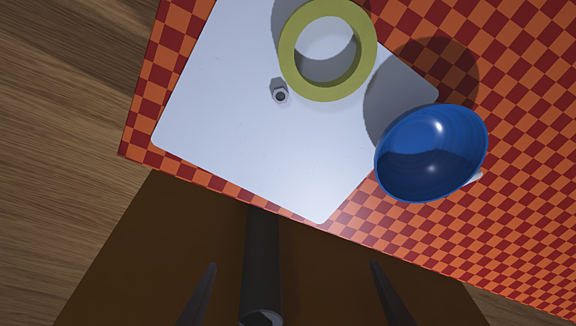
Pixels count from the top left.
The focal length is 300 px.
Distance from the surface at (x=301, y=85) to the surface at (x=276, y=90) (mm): 34 millimeters
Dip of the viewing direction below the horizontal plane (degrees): 60 deg
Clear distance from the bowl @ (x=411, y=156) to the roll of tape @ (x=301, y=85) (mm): 59 millimeters
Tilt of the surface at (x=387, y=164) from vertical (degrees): 45 deg
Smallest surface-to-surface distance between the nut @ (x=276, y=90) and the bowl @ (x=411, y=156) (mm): 125 millimeters
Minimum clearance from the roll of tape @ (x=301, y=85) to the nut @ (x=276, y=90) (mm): 9 millimeters
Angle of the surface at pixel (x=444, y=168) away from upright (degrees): 34 deg
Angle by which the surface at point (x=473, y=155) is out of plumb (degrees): 18 deg
